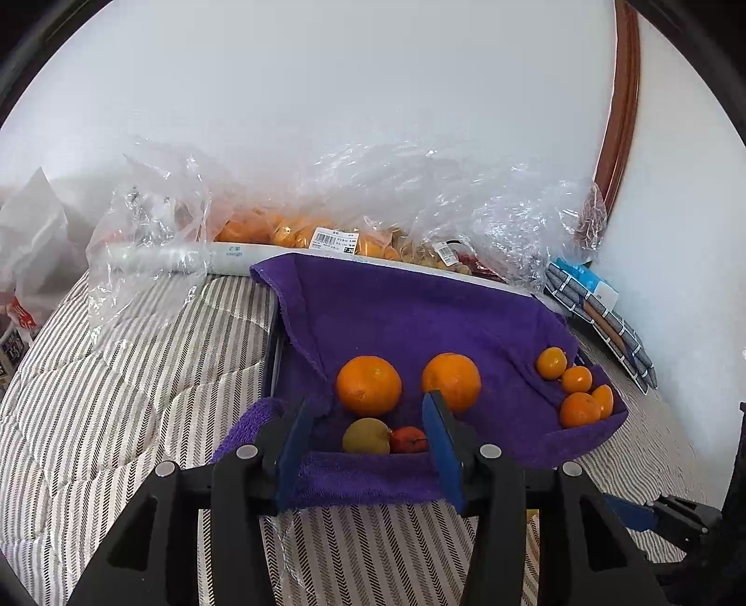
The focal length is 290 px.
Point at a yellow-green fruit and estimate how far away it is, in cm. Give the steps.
Location: (366, 436)
Opposite edges: (343, 436), (389, 436)
Span in the image = 389 - 343 = 46 px
Physical span ≈ 2.4 cm
Depth = focal length * physical span / span in the image = 290 * 2.4 / 46 = 15.1 cm
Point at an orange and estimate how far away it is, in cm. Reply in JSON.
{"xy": [449, 373], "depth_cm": 18.0}
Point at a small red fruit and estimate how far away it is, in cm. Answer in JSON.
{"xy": [408, 440], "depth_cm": 15.0}
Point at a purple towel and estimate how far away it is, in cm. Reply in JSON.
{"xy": [343, 310], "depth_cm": 26.5}
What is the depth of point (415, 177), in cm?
39.1
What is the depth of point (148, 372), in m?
0.159
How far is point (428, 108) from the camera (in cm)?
35.2
